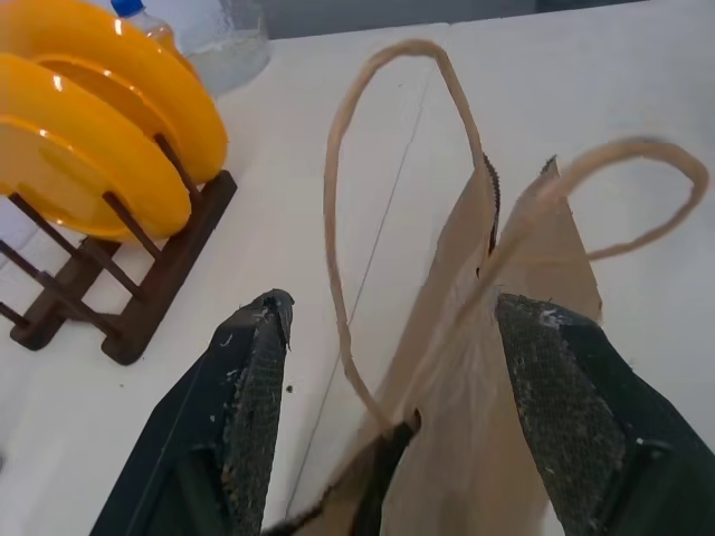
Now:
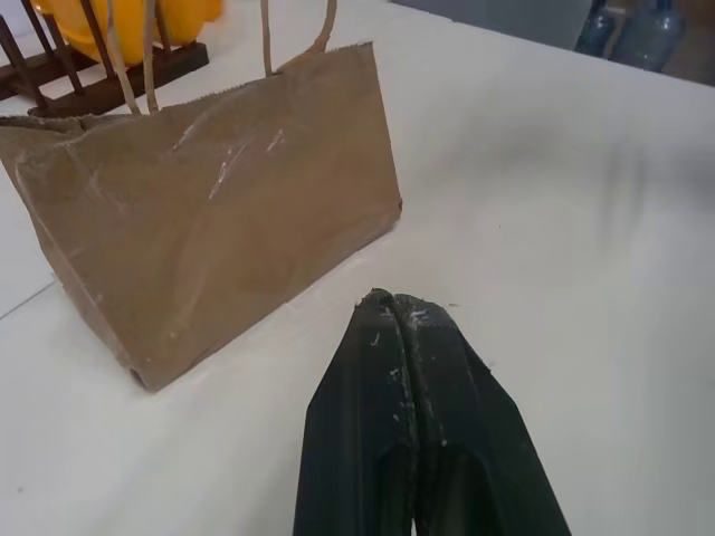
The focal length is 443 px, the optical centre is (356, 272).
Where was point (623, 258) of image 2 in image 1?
out of view
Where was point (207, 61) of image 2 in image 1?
[235, 187]
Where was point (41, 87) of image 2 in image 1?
[86, 299]
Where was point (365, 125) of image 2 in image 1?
[564, 249]
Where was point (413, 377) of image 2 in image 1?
on the gripper
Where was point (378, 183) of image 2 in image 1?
[579, 297]
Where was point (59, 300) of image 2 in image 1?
out of view
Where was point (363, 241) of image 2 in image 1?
hidden
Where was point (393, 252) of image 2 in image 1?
hidden
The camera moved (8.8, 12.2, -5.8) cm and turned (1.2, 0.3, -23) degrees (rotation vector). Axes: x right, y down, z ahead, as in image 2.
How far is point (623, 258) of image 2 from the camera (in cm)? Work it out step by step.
Same point in image 1: out of view, so can't triangulate
Depth by eye ≈ 31.5 cm
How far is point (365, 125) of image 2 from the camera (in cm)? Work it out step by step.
Same point in image 1: (564, 249)
Lens distortion: small
Without the rotation = (564, 249) rotated by (-1.2, -0.3, 23) degrees = (552, 341)
Parallax in y = 341 - 125 = 216 px
Pixels from centre = 341 - 272 = 69 px
Depth = (focal length × move down - pixels from centre × move ahead) / parallax = (443 × 12.2 - 69 × (-5.8)) / 216 = (5404.6 - (-400.2)) / 216 = 5804.8 / 216 = 26.9 cm
